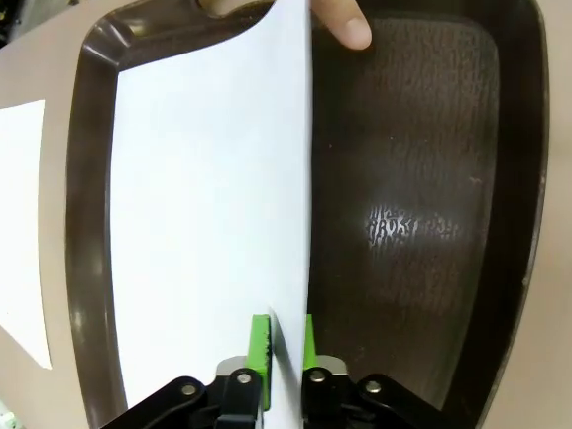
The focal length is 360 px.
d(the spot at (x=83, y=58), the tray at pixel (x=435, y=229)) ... 254 millimeters
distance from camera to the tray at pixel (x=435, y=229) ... 156 millimeters
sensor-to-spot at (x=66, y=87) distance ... 266 millimeters
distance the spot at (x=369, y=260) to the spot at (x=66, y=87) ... 290 millimeters
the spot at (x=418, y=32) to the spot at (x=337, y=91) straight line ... 52 millimeters
